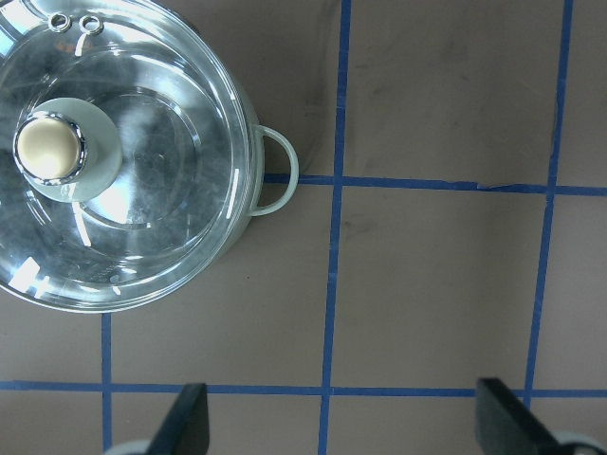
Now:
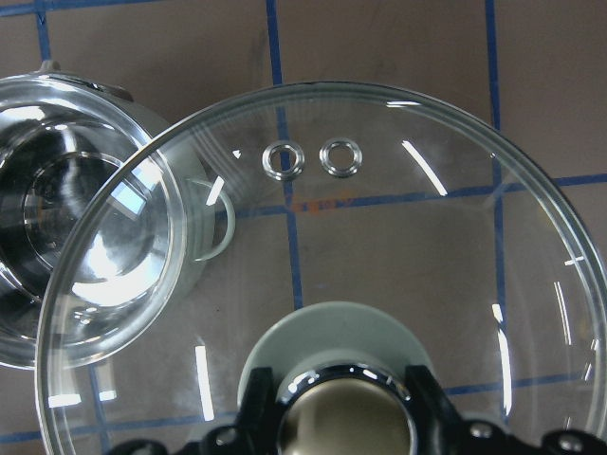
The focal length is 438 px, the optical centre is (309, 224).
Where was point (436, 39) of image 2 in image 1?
[512, 27]
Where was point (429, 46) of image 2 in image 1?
[503, 33]
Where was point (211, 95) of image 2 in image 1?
[273, 48]
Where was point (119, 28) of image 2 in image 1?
out of view
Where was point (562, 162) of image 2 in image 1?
out of view
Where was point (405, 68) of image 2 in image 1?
[476, 52]
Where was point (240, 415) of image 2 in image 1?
on the gripper
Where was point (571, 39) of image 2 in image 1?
out of view
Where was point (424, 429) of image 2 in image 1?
on the gripper
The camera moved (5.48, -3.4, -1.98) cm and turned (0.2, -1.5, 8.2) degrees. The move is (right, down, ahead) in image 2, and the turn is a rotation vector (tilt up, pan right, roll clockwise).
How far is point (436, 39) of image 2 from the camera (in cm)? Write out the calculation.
In image 1: (512, 27)
Lens distortion: small
With the camera's turn undone = (512, 27) rotated by (-0.2, 1.5, -8.2) degrees = (495, -1)
Disparity in x = 495 − 436 = 59 px
Pixels from centre = 495 − 309 = 186 px
Depth = (focal length × move right − pixels from centre × move ahead) / disparity = (438 × 5.48 − 186 × (-1.98)) / 59 = (2400.24 − (-368.28)) / 59 = 2768.52 / 59 = 46.9 cm
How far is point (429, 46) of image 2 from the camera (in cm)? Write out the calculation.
In image 1: (503, 33)
Lens distortion: small
With the camera's turn undone = (503, 33) rotated by (-0.2, 1.5, -8.2) degrees = (487, 6)
Disparity in x = 487 − 429 = 58 px
Pixels from centre = 487 − 309 = 178 px
Depth = (focal length × move right − pixels from centre × move ahead) / disparity = (438 × 5.48 − 178 × (-1.98)) / 58 = (2400.24 − (-352.44)) / 58 = 2752.68 / 58 = 47.5 cm
